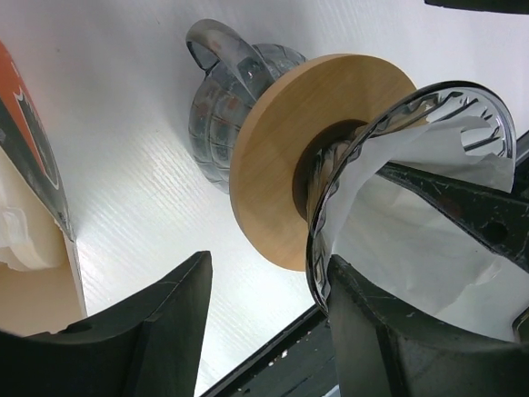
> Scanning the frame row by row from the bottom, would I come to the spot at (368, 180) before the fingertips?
No.
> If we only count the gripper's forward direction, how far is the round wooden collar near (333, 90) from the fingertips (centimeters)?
The round wooden collar near (333, 90): 7.0 cm.
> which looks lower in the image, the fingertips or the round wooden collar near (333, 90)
The fingertips are lower in the image.
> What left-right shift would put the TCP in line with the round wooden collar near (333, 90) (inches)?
About 1.2 in right.
